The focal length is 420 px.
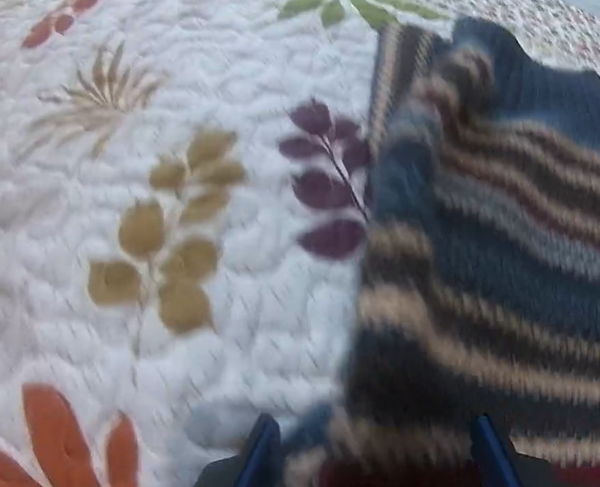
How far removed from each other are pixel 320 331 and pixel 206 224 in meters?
0.064

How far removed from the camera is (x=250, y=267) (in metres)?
0.163

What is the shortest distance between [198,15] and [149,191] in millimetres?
157

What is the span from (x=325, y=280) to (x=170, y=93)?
0.449ft

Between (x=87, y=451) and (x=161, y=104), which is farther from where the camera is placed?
(x=161, y=104)

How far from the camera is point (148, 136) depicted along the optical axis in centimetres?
19.6

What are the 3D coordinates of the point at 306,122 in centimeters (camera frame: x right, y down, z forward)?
(0.2, -6.1, 20.7)

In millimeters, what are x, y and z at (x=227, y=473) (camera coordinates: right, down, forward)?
(-19, 52, 86)

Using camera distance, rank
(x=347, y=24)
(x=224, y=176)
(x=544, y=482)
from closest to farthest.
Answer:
1. (x=544, y=482)
2. (x=224, y=176)
3. (x=347, y=24)

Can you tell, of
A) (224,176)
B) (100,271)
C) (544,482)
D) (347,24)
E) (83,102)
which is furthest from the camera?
(347,24)

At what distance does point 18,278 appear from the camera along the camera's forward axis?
0.157 m

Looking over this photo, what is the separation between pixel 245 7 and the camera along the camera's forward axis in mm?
266

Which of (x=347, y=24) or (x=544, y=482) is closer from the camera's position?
(x=544, y=482)

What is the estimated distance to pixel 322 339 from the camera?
0.500 feet

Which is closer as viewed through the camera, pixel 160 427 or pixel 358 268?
pixel 160 427

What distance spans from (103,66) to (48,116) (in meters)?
0.047

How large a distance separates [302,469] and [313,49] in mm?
228

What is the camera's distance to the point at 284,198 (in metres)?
0.182

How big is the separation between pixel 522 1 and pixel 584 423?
16.95 inches

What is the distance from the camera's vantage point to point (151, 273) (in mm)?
159

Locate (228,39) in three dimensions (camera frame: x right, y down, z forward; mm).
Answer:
(-49, -130, 242)

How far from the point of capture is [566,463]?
0.110 m

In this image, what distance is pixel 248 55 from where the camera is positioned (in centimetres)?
23.4
